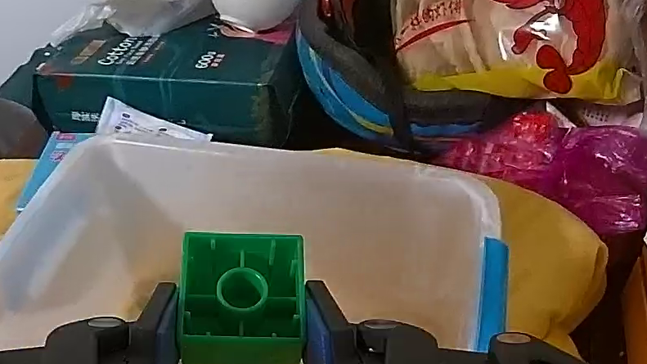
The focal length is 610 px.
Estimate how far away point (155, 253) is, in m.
0.452
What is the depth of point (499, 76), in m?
0.454
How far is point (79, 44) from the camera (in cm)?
65.4
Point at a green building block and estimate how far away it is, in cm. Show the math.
Position in the image: (241, 302)
Opposite edges: (177, 300), (304, 303)
Size in the image = √((304 − 177)² + (303 − 300)²) = 127 px
Real size ≈ 2.6 cm
Depth = focal length × real size / size in the image = 610 × 2.6 / 127 = 12.5 cm
